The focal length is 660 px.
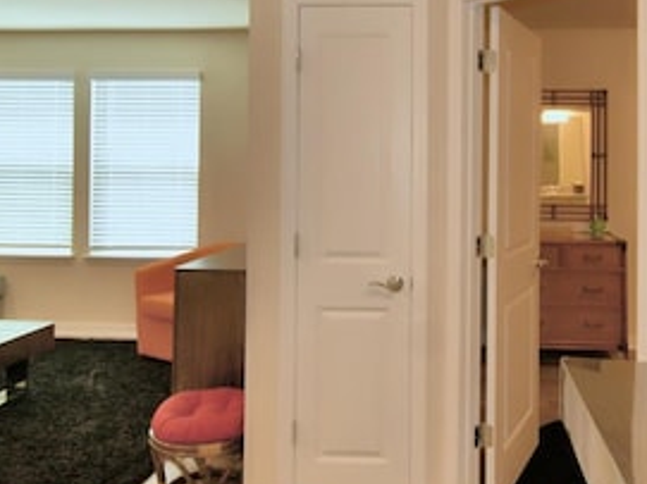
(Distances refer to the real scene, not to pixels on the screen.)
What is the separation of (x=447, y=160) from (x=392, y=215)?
0.31 meters

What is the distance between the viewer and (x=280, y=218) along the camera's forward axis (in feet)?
8.92

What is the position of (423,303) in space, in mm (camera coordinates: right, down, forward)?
(406, 232, 2618)

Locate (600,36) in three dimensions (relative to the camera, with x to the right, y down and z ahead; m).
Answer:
(2.07, -1.53, 4.53)

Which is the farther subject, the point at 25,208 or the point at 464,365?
the point at 25,208

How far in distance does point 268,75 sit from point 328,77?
0.79 ft

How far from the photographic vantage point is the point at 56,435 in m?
3.86

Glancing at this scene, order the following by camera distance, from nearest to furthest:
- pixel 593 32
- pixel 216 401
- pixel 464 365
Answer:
1. pixel 464 365
2. pixel 216 401
3. pixel 593 32

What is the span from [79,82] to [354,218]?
3.80 m

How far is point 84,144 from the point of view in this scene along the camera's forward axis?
5695mm

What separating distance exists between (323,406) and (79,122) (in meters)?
3.84

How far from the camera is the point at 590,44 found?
4.55 m

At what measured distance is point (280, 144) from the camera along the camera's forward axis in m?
2.68

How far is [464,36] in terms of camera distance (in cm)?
239

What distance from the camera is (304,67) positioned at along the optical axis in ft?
8.61

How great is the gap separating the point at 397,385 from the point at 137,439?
1642mm

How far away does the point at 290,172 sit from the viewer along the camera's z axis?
2.69 metres

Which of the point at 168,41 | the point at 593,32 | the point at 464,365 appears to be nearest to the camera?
the point at 464,365

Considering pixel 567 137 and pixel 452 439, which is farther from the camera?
pixel 567 137

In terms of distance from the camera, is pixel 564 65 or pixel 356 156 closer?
pixel 356 156

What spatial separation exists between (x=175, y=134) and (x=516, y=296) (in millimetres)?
3596

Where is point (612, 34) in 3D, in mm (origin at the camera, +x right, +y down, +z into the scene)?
(2157, -1543, 4510)

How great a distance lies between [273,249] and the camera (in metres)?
2.75
